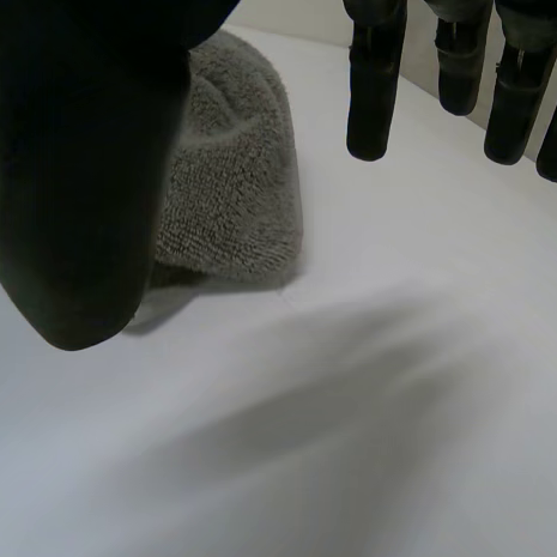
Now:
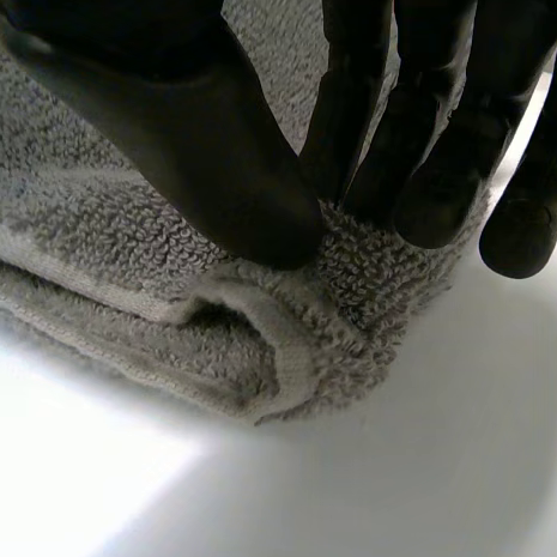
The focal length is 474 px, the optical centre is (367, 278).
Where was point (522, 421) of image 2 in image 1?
out of view
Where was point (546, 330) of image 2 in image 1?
[522, 528]
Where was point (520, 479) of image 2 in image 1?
out of view
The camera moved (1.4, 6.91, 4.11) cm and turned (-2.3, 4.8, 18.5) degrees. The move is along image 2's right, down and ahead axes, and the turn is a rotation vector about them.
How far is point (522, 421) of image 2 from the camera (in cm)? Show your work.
Match in image 1: out of view, so can't triangulate
Estimated depth ≈ 18.1 cm
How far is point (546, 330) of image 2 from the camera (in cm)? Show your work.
Match in image 1: (522, 528)
Lens distortion: small
Without the rotation = (522, 528) rotated by (2.3, -4.8, -18.5) degrees = (542, 445)
Disparity in y = 445 - 330 = 115 px
Pixels from centre = 445 - 278 = 167 px
Depth = (focal length * move down - pixels from centre * move ahead) / disparity = (474 * 6.91 - 167 * 4.11) / 115 = (3275.34 - 686.37) / 115 = 2588.97 / 115 = 22.5 cm
